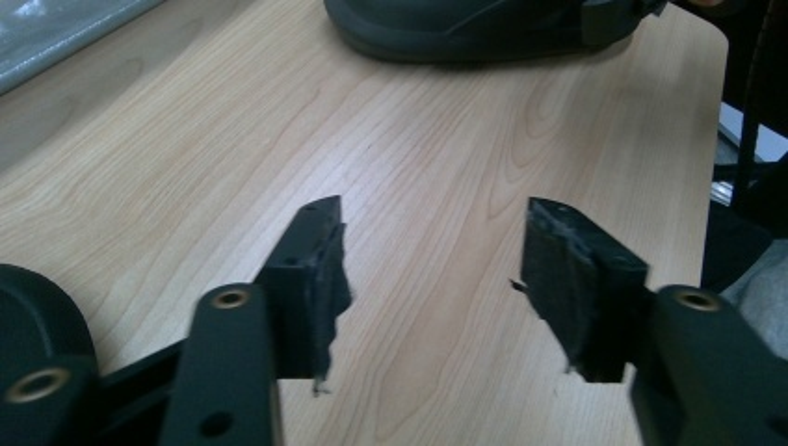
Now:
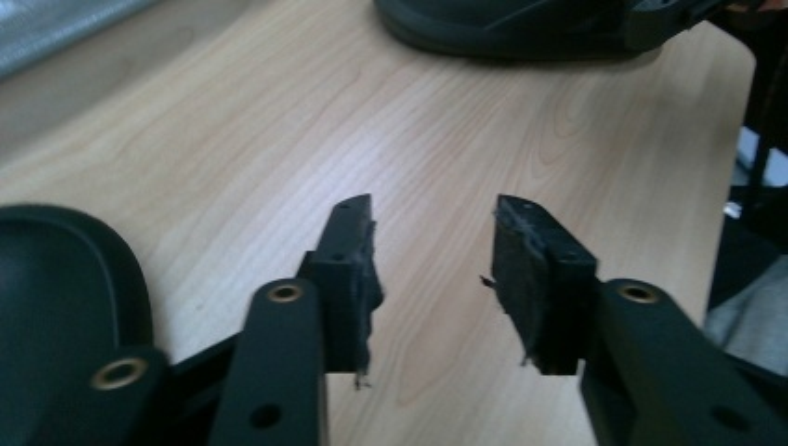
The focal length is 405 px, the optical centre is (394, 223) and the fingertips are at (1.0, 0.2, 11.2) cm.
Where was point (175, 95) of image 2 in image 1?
[125, 131]
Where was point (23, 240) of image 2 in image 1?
out of view
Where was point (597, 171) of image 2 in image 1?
[575, 169]
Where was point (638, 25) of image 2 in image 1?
[594, 16]
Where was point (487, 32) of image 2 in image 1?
[449, 36]
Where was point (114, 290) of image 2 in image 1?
[52, 350]
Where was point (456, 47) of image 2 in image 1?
[418, 54]
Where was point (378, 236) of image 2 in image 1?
[346, 260]
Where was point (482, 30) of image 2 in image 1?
[443, 35]
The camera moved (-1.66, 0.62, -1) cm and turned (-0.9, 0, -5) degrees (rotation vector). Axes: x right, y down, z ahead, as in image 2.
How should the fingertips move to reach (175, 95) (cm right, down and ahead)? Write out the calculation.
Same point in image 1: (125, 131)
Lens distortion: small
Corrected for the turn = (125, 131) rotated by (0.9, 0, 5) degrees = (133, 101)
Shift in x = 133 - 175 = -42 px
Pixels from centre = 133 - 394 = -261 px
Depth = (focal length × move right - pixels from centre × move ahead) / shift = (405 × (-1.66) - (-261) × (-1)) / (-42) = (-672.3 - 261) / (-42) = -933.3 / (-42) = 22.2 cm
Right of the camera = (x - centre x) × depth / focal length = (175 - 394) × 22.2 / 405 = -12.0 cm
Down from the camera = (y - centre y) × depth / focal length = (95 - 223) × 22.2 / 405 = -7.0 cm
Offset = (right, down, depth) - fingertips = (-12.0, -7.0, 22.2) - (1.0, 0.2, 11.2) = (-13.0, -7.2, 11.0) cm
Between the fingers? no
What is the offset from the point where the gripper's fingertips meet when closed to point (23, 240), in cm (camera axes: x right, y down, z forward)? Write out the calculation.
Same point in image 1: out of view, so can't triangulate
Depth by eye ≈ 14.7 cm
Right of the camera = (x - centre x) × depth / focal length = (23 - 394) × 14.7 / 405 = -13.5 cm
Down from the camera = (y - centre y) × depth / focal length = (240 - 223) × 14.7 / 405 = 0.6 cm
Offset = (right, down, depth) - fingertips = (-13.5, 0.6, 14.7) - (1.0, 0.2, 11.2) = (-14.5, 0.4, 3.5) cm
Between the fingers? no
